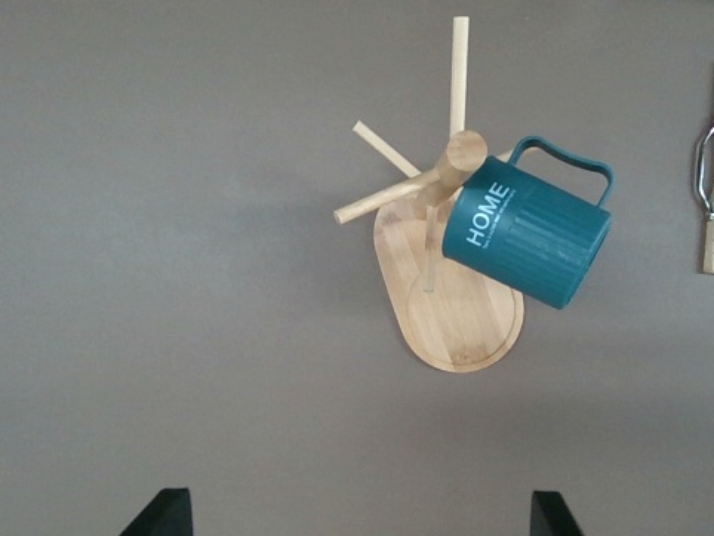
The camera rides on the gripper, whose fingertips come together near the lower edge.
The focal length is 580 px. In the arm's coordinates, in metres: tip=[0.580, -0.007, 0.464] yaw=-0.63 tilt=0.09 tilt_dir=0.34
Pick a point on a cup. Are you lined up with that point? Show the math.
Cup: pixel (535, 236)
Spot straight below the gripper: (366, 361)
Gap right in the picture ~ 0.112 m
Gap up in the picture ~ 0.105 m
Picture right, in the arm's axes = (cos(yaw), sin(yaw)) = (cos(-0.63), sin(-0.63)) = (0.808, -0.589)
Picture up, in the arm's axes = (-sin(yaw), cos(yaw)) = (0.589, 0.808)
Move = gap right * picture right + gap up * picture up = 0.112 * (0.808, -0.589) + 0.105 * (0.589, 0.808) = (0.152, 0.019) m
New position = tip + move = (0.580, -0.007) + (0.152, 0.019) = (0.732, 0.012) m
Length of the move = sqrt(0.152**2 + 0.019**2) = 0.153 m
Lined up (within 0.02 m)? 0.153 >= 0.02, so no
